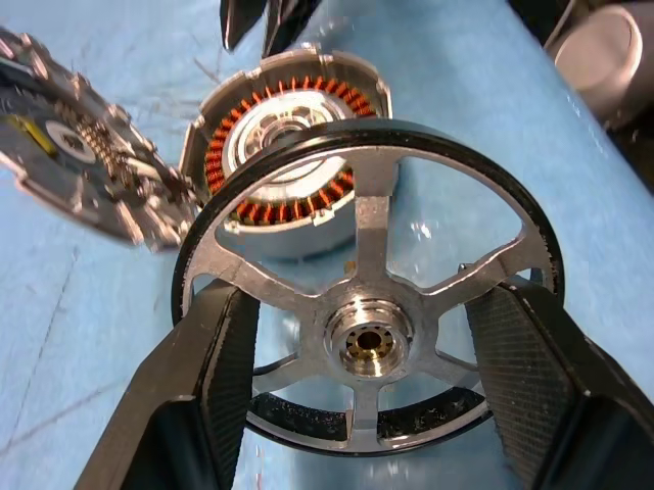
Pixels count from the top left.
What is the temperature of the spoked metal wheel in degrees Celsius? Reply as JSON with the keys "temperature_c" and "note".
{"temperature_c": null, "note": "The temperature can't be told from a photo."}

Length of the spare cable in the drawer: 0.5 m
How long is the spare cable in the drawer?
The spare cable in the drawer is 0.5 m long.

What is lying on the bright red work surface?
The surface is blue, not red; motor parts are on it.

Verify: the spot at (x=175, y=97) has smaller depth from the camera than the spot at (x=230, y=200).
no

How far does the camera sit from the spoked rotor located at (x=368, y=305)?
Its depth is about 8.7 cm.

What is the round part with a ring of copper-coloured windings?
A motor stator

